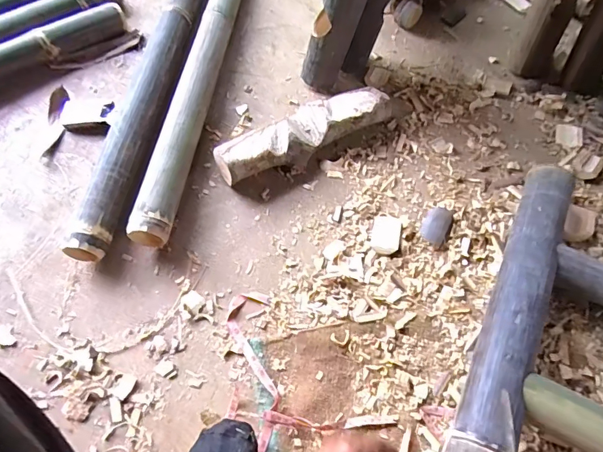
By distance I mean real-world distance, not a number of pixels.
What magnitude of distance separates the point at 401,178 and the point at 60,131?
0.648m

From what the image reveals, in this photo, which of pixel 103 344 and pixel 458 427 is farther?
pixel 103 344

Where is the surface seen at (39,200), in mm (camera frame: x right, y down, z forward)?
(-462, -45, 758)

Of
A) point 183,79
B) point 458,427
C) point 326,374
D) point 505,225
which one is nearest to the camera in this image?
point 458,427

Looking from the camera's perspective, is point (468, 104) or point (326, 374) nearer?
point (326, 374)

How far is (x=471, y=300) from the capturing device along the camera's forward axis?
0.655 metres

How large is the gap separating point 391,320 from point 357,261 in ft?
0.355

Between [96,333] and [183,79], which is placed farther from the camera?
[183,79]

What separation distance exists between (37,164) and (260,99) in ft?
1.417

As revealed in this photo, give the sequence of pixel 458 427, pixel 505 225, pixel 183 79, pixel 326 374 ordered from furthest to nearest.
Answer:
1. pixel 183 79
2. pixel 505 225
3. pixel 326 374
4. pixel 458 427

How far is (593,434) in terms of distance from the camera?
1.528 ft

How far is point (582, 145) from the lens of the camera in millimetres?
779

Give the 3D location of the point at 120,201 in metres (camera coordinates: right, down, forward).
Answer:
(-0.294, -0.040, 0.698)

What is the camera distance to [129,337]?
2.093 feet

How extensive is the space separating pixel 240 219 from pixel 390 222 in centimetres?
25.5

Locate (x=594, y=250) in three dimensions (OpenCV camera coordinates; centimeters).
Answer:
(47.8, 4.0, 69.0)

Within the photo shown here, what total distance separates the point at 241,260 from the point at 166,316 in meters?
0.143

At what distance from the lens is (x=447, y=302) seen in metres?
0.653

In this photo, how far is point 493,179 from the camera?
0.758 metres

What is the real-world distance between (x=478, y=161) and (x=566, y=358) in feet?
1.168

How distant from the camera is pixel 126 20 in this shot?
0.938 metres

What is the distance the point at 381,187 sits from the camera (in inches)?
29.67

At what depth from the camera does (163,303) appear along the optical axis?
660 millimetres
